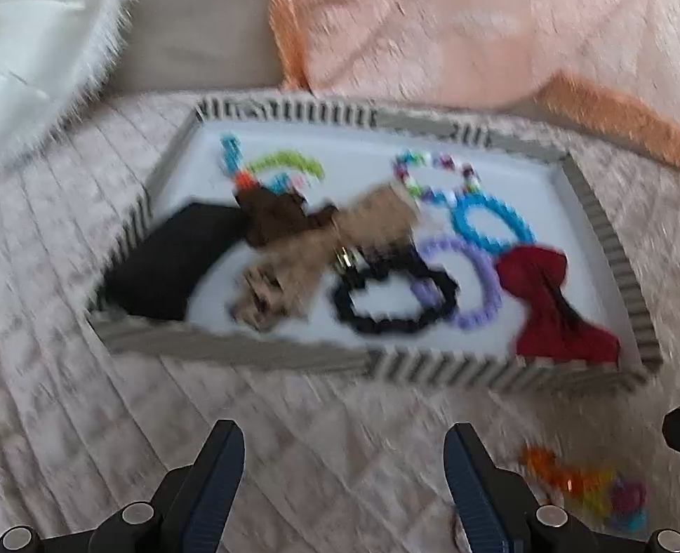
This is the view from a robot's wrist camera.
Operator: What's the range from the camera to point (323, 80)? No need to be exact.
Robot: Around 432 millimetres.
Operator: Point (358, 78) or point (485, 135): which one is farther away from the camera?
Robot: Point (358, 78).
Operator: What's the length of the vector from point (297, 547) to point (166, 57)? No need to be exact.
Robot: Around 519 millimetres.
Operator: Estimate the camera's range to point (231, 197). No need to be exact.
Robot: Around 308 millimetres.
Operator: How far is point (166, 57) from me, looking through this camera? No need to be exact.
Robot: Around 449 millimetres.
Operator: How far from the camera would you say point (424, 257) is? No need to be exact.
Robot: Around 282 millimetres.
Operator: How far into the scene is point (297, 547), counting from the camera? No need to be exact.
Robot: Around 162 millimetres.
